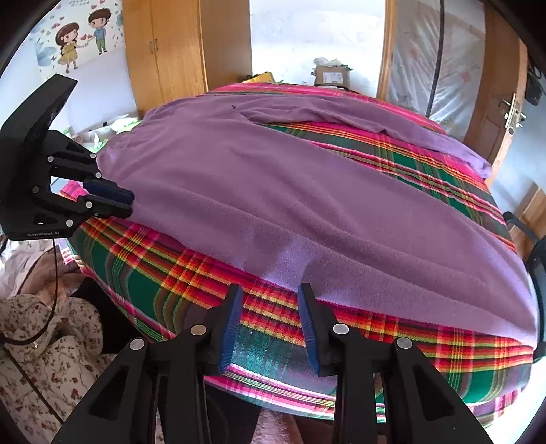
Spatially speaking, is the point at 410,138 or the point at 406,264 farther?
the point at 410,138

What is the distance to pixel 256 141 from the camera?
0.787 ft

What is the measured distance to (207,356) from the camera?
0.067 metres

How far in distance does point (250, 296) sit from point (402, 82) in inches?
72.19

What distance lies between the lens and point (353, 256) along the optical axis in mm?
134

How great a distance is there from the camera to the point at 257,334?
11.1cm

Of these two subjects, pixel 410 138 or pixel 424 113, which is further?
pixel 424 113

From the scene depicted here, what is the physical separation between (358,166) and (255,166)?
0.110 meters

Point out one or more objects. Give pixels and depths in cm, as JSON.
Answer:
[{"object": "spread purple garment", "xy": [307, 205], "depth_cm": 16.8}]

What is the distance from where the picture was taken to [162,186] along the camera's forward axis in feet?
0.620

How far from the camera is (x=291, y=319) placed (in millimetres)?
115

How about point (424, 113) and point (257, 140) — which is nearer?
point (257, 140)

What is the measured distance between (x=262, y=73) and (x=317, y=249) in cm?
160.2

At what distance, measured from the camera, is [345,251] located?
0.448ft

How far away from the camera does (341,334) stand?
2.92 inches

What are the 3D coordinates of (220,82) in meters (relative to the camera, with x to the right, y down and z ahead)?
(-0.332, -0.966, 1.051)

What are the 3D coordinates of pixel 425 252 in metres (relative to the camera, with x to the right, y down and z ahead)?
(0.123, 0.015, 0.136)

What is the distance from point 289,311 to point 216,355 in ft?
0.195
